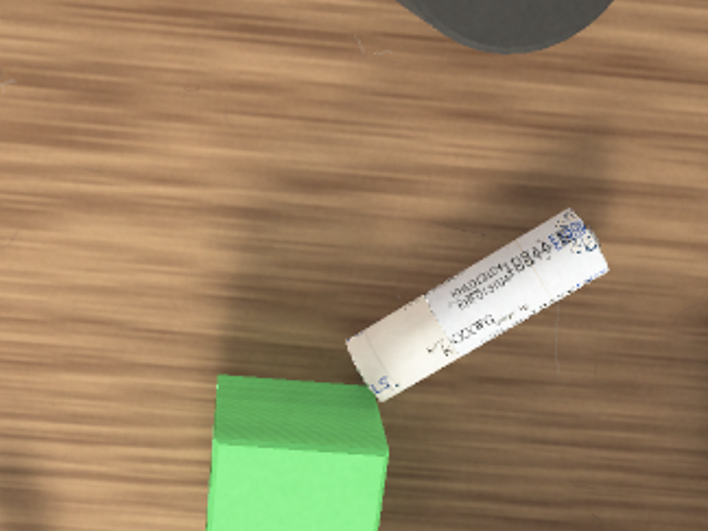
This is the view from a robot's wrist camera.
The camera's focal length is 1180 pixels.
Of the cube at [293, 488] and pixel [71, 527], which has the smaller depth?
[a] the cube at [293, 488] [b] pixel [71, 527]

[a]

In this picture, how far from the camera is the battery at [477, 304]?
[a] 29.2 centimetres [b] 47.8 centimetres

[a]

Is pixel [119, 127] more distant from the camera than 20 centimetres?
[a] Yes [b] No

[a]

